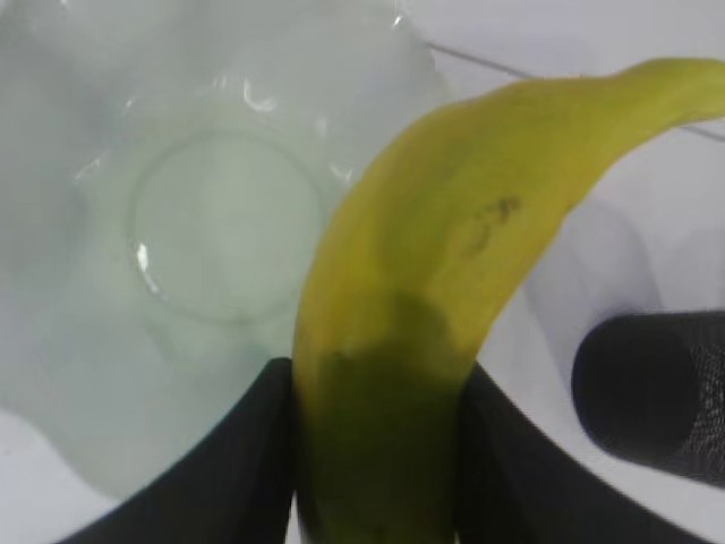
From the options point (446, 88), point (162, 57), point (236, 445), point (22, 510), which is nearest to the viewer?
point (236, 445)

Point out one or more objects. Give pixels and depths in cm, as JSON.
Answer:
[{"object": "plate", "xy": [215, 227], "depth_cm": 26.6}, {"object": "banana", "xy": [453, 272], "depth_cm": 8.7}]

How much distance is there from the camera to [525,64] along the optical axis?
337 millimetres

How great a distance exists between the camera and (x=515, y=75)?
33.4 cm

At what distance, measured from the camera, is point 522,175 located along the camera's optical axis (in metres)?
0.088

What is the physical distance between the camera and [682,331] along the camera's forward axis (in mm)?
254

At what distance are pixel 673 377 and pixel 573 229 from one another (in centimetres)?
10.6

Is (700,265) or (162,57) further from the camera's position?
(700,265)

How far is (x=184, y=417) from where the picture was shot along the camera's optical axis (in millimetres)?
251

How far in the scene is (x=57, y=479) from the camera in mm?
234

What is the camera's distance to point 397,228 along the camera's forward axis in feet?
0.285

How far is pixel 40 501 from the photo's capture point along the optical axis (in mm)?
231

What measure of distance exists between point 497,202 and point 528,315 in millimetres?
239

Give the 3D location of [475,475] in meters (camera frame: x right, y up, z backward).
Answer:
(0.019, -0.037, -0.094)

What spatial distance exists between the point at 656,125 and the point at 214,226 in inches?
8.16

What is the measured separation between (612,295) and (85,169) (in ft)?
0.939

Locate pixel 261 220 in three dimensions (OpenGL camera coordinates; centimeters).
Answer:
(-5.0, 1.6, -27.3)

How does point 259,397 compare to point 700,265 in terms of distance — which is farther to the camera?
point 700,265
